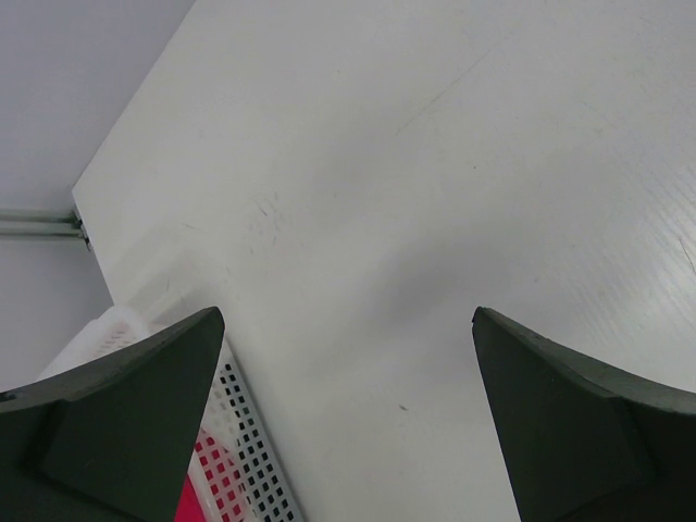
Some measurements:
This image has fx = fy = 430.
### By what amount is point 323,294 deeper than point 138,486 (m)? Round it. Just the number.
0.26

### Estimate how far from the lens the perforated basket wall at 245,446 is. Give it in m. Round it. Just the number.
0.35

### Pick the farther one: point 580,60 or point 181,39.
point 181,39

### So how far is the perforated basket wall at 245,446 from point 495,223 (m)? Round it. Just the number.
0.26

